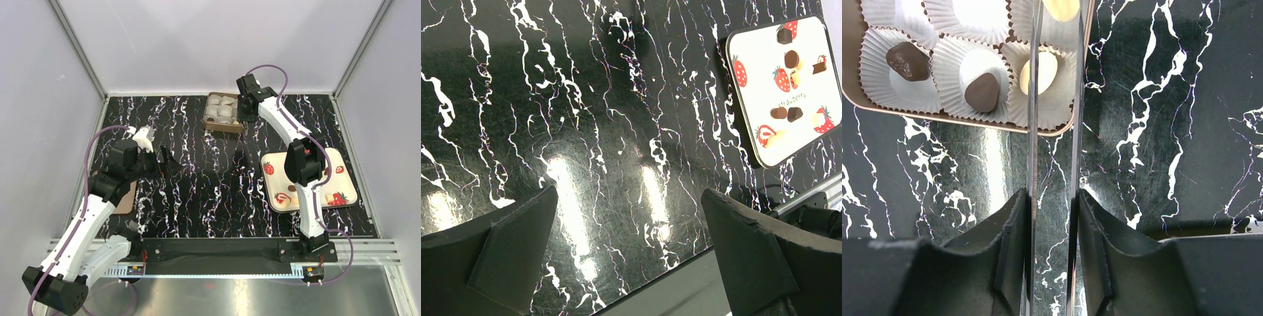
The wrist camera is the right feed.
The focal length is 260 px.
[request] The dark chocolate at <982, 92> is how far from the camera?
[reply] about 22.4 cm
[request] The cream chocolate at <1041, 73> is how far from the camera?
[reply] about 21.6 cm
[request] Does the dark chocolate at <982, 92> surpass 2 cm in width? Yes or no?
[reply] yes
